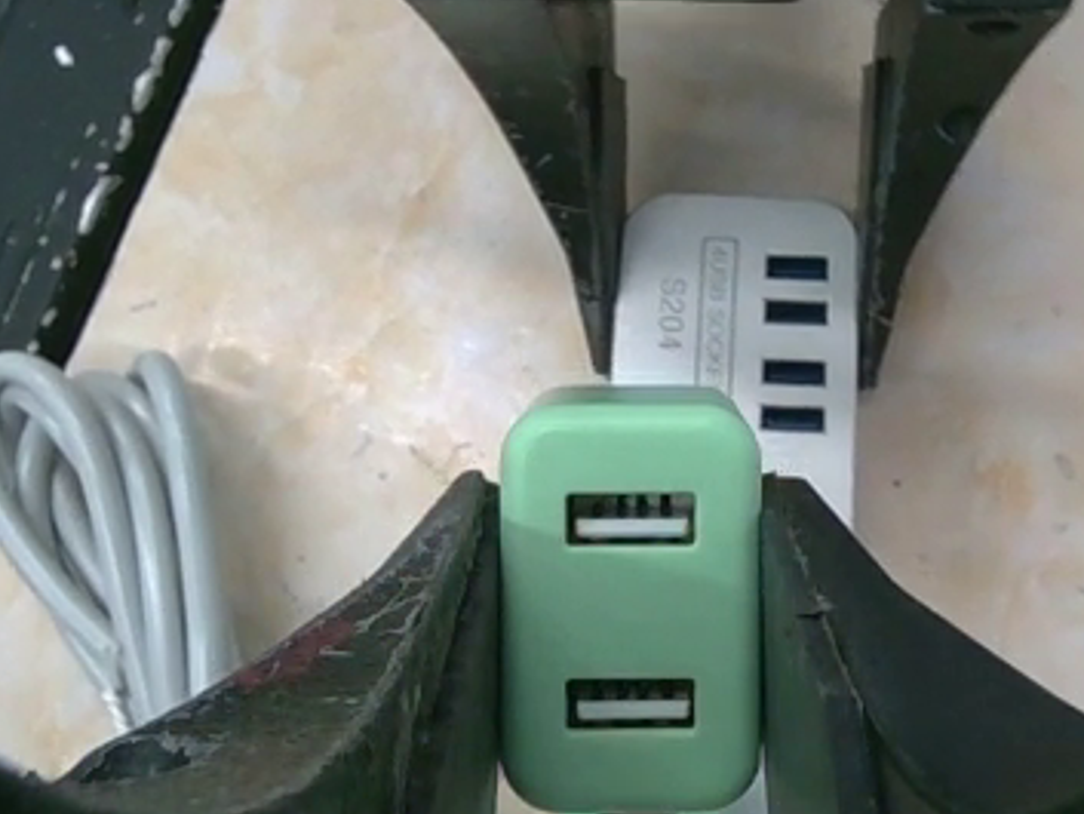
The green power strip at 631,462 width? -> The green power strip at 631,462: about 24 millimetres.
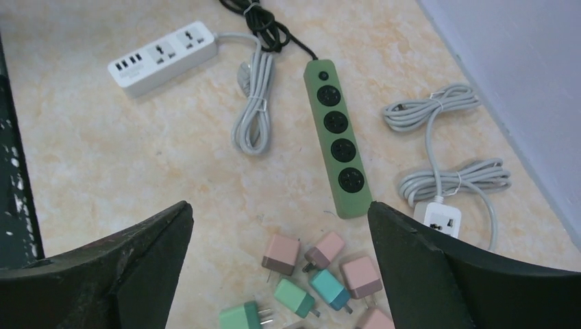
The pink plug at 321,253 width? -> The pink plug at 321,253: about 28 millimetres.
